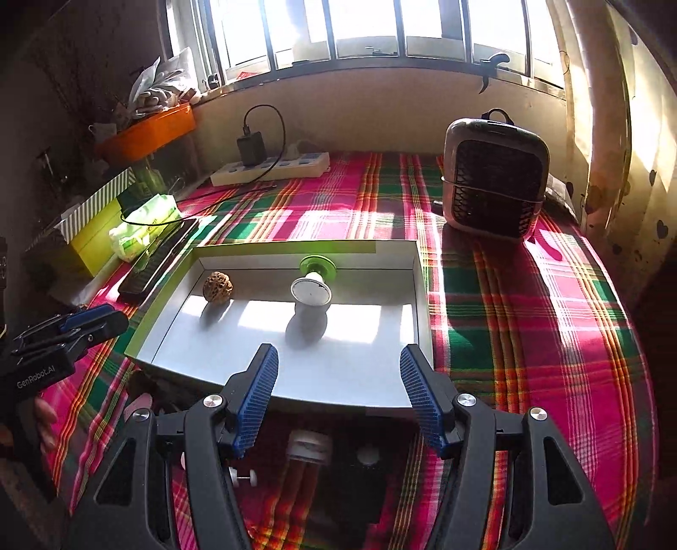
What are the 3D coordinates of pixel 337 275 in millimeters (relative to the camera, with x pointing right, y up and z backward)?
(0, 8, -250)

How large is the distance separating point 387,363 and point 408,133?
485 mm

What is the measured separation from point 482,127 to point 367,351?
23.6cm

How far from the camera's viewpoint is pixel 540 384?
0.471 ft

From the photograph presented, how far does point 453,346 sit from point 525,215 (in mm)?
166

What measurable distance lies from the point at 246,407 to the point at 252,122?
62.5 cm

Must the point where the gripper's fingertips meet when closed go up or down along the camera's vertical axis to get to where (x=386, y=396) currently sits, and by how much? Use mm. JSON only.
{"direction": "down", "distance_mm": 40}

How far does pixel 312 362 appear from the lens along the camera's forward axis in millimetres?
189

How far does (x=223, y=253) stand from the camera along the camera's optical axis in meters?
0.264

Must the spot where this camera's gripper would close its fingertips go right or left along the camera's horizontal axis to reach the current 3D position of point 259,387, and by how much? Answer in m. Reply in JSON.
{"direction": "left", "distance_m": 0.030}

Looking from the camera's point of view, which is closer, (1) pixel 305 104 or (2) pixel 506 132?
(2) pixel 506 132

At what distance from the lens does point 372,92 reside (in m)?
0.421

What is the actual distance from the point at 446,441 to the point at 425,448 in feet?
0.312

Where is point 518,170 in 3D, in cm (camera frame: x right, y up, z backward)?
(18.0, 11.1, -19.2)

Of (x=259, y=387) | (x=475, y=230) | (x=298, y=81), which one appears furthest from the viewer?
(x=298, y=81)

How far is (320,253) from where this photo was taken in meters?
0.245

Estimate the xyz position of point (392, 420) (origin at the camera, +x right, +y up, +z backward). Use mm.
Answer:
(33, -81, -137)

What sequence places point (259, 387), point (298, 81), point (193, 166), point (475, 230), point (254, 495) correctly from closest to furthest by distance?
point (259, 387) → point (254, 495) → point (475, 230) → point (298, 81) → point (193, 166)

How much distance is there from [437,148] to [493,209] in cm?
32.4

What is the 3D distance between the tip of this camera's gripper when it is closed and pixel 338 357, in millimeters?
63

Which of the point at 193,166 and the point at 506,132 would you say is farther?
the point at 193,166

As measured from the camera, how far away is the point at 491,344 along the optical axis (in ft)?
0.584

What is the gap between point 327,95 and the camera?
0.443 metres

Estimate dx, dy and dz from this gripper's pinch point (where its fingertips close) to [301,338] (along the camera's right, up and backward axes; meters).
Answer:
(-0.029, -0.007, -0.076)

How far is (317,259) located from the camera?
0.728 ft

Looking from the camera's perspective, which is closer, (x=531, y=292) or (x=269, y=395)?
(x=269, y=395)

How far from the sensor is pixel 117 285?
0.987ft
